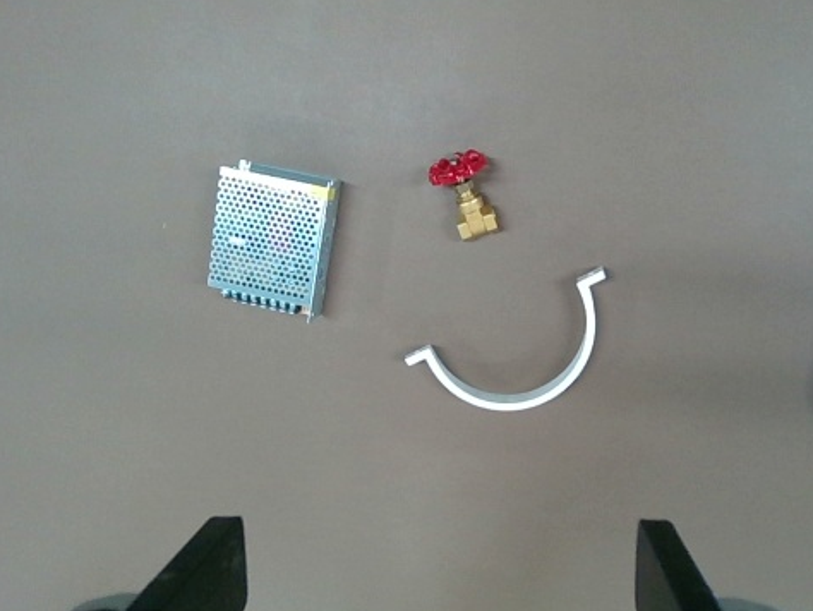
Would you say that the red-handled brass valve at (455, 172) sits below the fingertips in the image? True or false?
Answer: false
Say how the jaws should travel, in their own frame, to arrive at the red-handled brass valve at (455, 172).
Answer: left by 1.3cm / up by 13.8cm / forward by 41.0cm
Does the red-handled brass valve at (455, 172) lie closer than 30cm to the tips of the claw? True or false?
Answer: false
